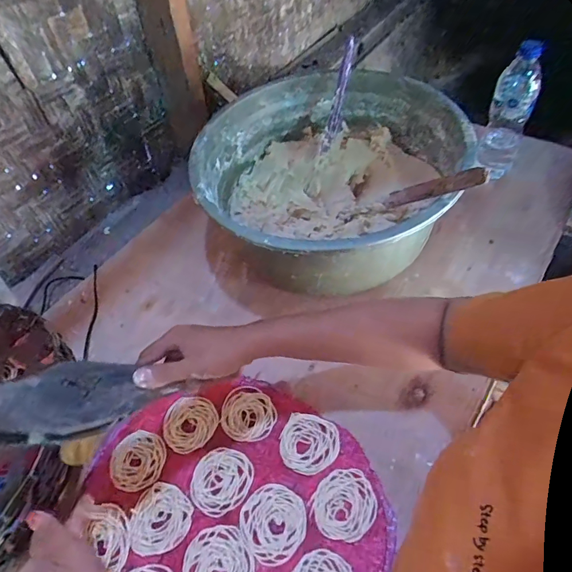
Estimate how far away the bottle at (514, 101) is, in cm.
69.6
